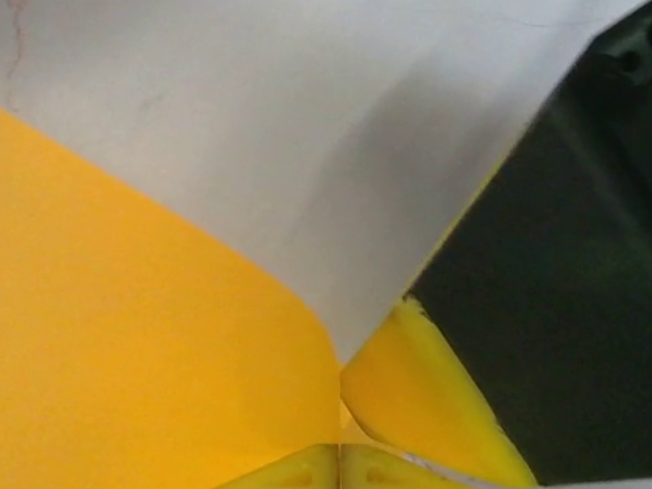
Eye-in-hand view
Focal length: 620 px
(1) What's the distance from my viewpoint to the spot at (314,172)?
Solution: About 16.6cm
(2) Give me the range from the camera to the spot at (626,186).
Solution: About 8.4cm
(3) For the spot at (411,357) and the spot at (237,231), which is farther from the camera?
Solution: The spot at (237,231)
